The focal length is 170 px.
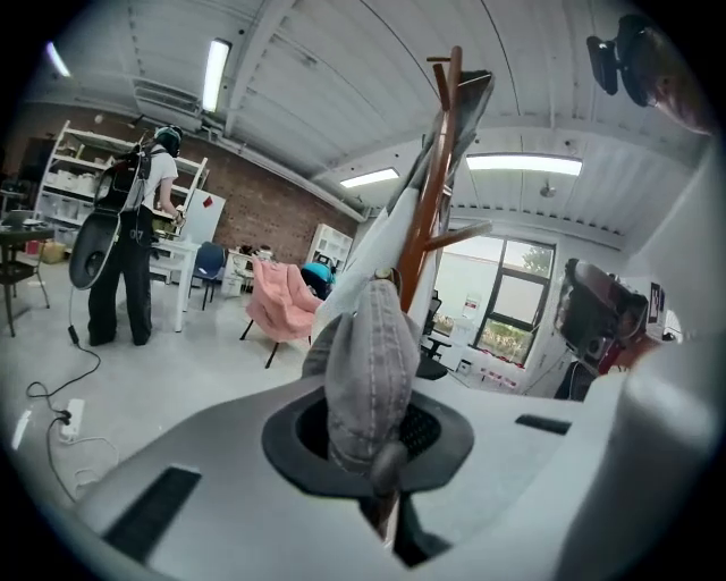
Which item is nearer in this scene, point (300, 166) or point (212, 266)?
point (212, 266)

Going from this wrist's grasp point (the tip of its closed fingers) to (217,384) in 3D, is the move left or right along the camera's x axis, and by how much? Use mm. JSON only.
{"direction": "left", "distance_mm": 973}

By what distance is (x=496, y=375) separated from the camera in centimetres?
225.7

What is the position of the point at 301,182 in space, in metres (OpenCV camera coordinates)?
(-1.343, -2.337, 3.258)

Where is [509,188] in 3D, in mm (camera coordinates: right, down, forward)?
(2295, -1571, 1955)

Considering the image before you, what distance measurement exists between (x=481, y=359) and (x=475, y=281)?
4.987 ft

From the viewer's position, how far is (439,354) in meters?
2.731

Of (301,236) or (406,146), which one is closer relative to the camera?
(406,146)

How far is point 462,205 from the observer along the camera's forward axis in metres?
3.057

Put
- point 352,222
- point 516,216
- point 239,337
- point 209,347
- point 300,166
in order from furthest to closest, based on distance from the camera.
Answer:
point 352,222
point 300,166
point 516,216
point 239,337
point 209,347

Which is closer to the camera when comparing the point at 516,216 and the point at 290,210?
the point at 516,216

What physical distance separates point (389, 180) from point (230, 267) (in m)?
3.301

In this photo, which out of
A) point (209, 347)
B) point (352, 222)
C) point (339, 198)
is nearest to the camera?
point (209, 347)

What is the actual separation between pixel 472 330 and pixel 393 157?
3.094 m

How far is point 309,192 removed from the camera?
12.031 feet

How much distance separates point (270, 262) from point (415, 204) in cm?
186.7

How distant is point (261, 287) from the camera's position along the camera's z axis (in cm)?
137.1

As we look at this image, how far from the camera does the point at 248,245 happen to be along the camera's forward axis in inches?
121.68

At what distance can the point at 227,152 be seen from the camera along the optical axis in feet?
7.352

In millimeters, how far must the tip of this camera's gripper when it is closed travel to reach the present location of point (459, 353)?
3115

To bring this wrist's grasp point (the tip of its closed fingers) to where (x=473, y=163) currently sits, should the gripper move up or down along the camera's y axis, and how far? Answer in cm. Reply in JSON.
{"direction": "up", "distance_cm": 148.3}

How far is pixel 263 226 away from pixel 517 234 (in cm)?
515.5

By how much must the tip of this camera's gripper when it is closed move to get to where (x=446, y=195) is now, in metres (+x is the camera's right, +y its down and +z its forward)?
(0.154, -0.236, 0.180)

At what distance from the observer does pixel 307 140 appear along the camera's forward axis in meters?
2.291

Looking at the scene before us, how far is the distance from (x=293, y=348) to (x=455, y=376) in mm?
2462

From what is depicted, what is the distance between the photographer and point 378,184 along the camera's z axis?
3.207m

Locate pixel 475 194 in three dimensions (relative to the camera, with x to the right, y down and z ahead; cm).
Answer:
(201.9, -169.6, 251.0)
